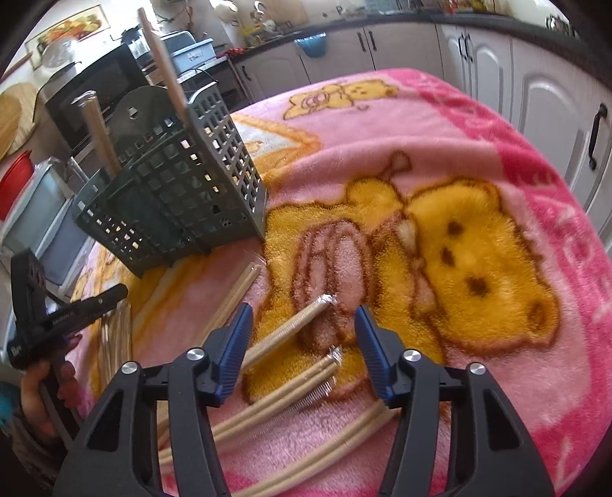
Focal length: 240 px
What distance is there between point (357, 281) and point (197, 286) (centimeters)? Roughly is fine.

13

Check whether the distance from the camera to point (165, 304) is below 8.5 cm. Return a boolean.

False

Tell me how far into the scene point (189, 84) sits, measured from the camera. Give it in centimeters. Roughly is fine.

122

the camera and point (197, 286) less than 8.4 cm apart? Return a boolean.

False

